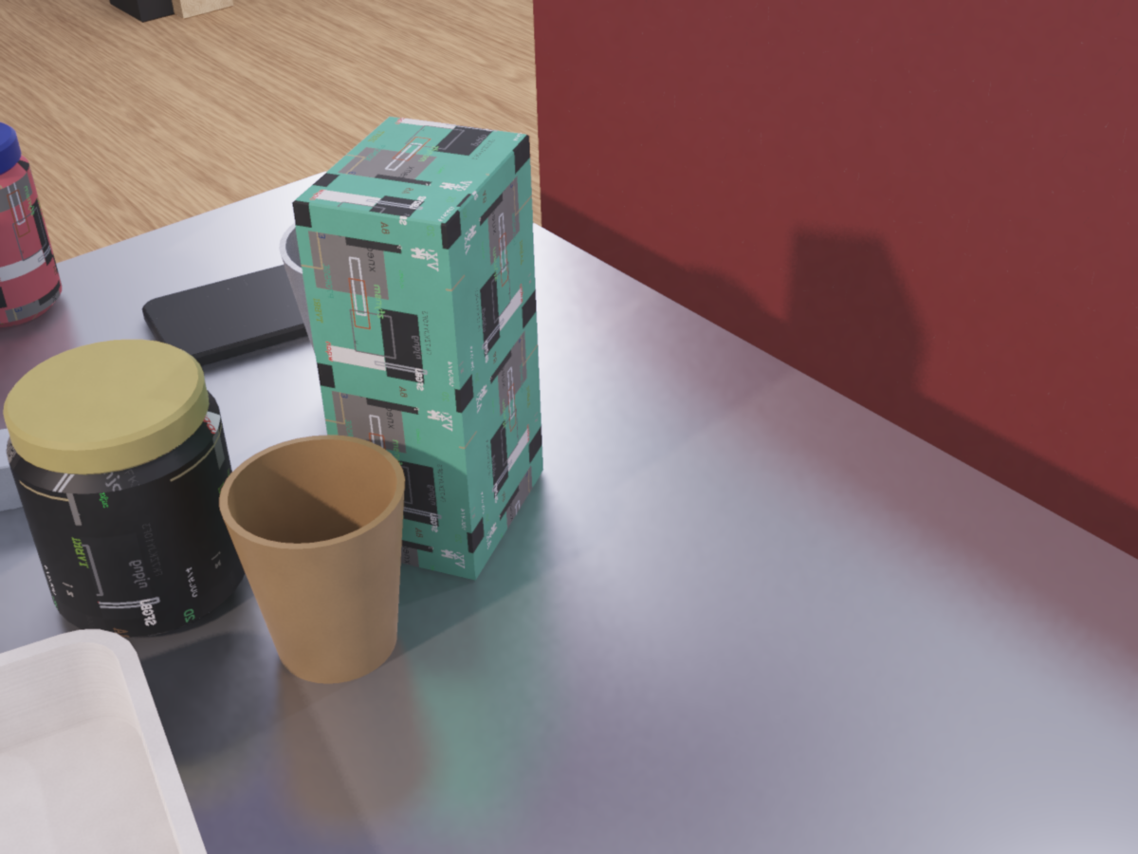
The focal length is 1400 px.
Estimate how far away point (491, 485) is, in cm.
60.2
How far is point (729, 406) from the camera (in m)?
0.708
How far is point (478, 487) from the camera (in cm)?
58.6
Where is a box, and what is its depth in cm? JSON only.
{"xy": [431, 324], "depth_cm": 53.3}
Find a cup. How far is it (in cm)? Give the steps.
Position in the image: (328, 582)
Edges: (291, 440), (381, 663)
Apparent size = √((381 − 291)² + (663 − 440)²) = 240 px
Physical size ≈ 9.6 cm
Depth = focal length × physical size ÷ apparent size = 1400 × 9.6 ÷ 240 = 56.0 cm
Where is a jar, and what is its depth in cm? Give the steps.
Position in the image: (124, 485)
Edges: (94, 342), (154, 634)
Apparent size = √((154 − 94)² + (634 − 342)²) = 298 px
Physical size ≈ 12.3 cm
Depth = focal length × physical size ÷ apparent size = 1400 × 12.3 ÷ 298 = 57.8 cm
